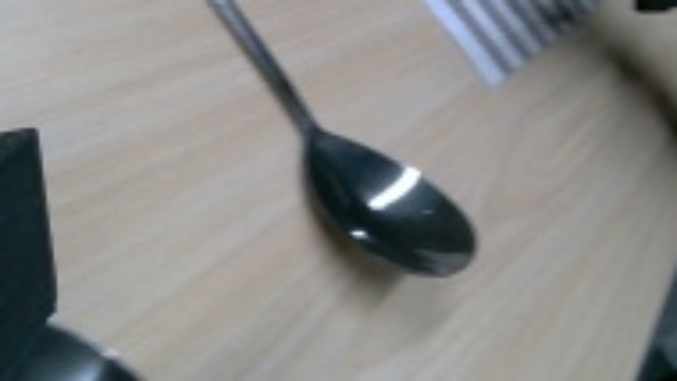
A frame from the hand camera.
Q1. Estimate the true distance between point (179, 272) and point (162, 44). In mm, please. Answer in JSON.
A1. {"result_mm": 59}

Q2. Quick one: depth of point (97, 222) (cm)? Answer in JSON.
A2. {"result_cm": 15.5}

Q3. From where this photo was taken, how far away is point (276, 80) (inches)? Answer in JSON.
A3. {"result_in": 8.1}

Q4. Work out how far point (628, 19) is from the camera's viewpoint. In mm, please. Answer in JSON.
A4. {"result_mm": 417}

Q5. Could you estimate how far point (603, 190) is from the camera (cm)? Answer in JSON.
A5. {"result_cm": 29.7}

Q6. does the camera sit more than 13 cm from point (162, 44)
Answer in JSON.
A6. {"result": true}

